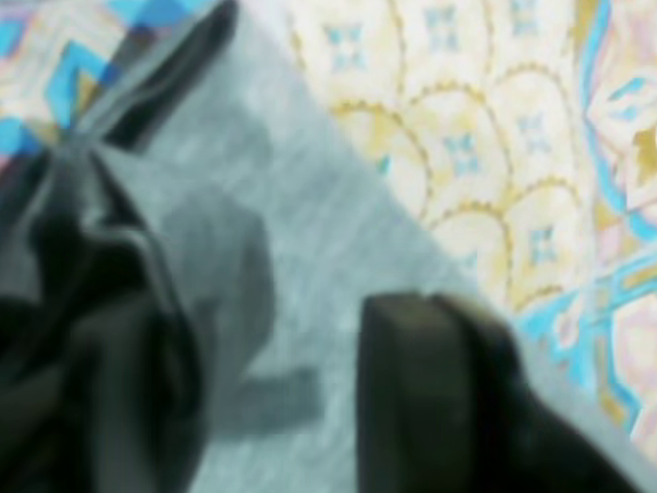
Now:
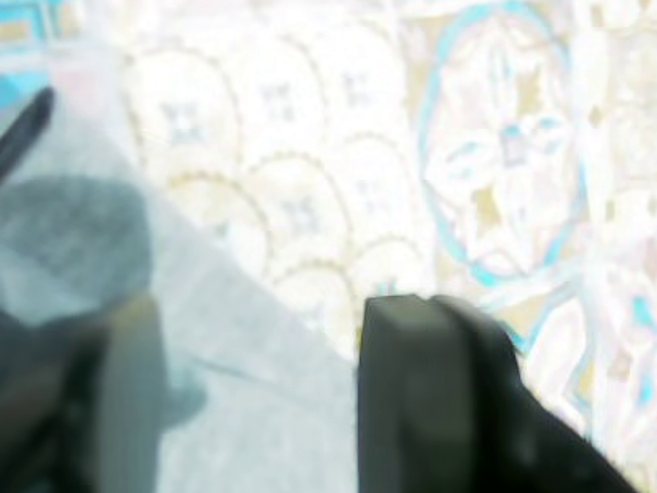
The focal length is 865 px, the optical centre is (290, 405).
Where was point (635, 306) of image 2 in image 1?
out of view
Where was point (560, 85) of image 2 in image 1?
out of view
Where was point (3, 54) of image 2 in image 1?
out of view
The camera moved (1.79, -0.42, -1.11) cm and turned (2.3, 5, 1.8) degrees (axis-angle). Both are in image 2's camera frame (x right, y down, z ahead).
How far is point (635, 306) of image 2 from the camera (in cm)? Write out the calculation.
In image 1: out of view, so can't triangulate
Estimated depth ≈ 33.3 cm
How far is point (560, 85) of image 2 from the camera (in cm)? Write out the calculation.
In image 1: out of view, so can't triangulate
Estimated depth ≈ 28.5 cm
